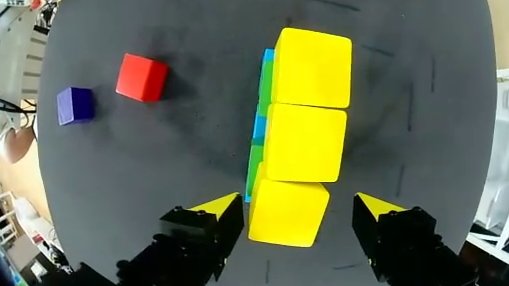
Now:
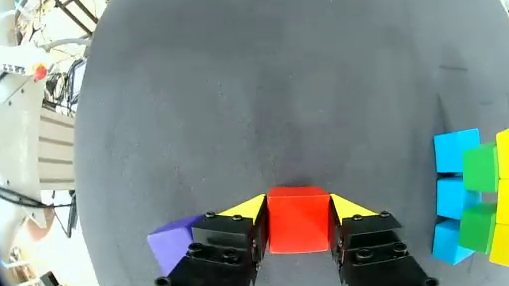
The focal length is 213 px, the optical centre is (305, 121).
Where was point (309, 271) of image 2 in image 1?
[134, 145]
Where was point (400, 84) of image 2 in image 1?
[239, 6]
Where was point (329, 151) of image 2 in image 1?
[161, 52]
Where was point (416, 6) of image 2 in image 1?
out of view
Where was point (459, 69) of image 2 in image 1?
[337, 4]
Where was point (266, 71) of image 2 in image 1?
out of view
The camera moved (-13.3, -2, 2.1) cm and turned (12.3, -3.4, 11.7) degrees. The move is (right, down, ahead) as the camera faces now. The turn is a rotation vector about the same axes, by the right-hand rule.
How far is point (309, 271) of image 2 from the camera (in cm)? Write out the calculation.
In image 1: (134, 145)
Lens distortion: too large to triangulate
Depth: about 11.5 cm
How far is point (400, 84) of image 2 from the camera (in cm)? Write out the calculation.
In image 1: (239, 6)
Lens distortion: too large to triangulate
Depth: about 15.0 cm
